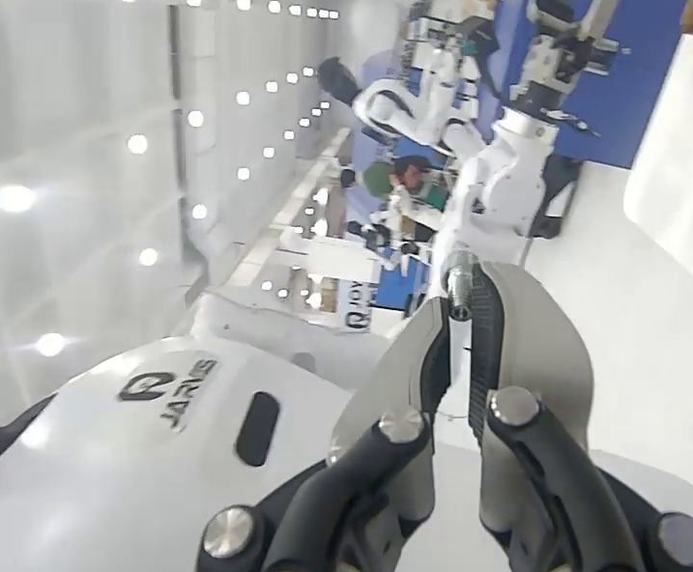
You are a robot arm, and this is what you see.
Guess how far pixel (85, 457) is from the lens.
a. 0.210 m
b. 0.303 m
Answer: b
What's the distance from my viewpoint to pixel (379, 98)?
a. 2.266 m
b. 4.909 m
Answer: a
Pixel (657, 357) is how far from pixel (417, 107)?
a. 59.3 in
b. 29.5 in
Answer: a
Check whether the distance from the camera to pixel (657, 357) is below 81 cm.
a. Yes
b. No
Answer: b
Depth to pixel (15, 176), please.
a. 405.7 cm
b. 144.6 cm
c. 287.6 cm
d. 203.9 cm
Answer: a
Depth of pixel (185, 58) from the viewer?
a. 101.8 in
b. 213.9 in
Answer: b
